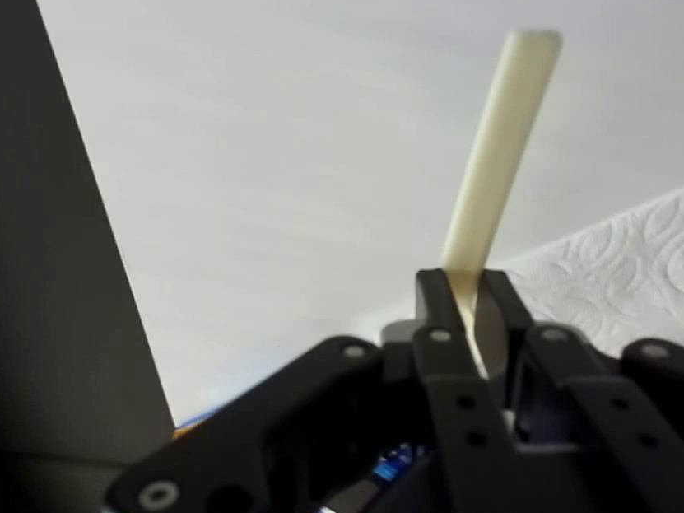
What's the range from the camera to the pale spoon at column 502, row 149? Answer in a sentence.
The estimated depth of the pale spoon at column 502, row 149 from the camera is 13.5 cm.

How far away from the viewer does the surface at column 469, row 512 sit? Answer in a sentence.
Looking through the camera, the surface at column 469, row 512 is about 7.2 cm away.

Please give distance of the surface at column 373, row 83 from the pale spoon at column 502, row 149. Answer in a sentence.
Taking depth into account, the surface at column 373, row 83 and the pale spoon at column 502, row 149 are 8.6 cm apart.

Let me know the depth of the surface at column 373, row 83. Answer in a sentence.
From where the picture was taken, the surface at column 373, row 83 is about 20.9 cm away.

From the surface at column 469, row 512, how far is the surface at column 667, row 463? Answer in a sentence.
The straight-line distance between the surface at column 469, row 512 and the surface at column 667, row 463 is 3.2 cm.

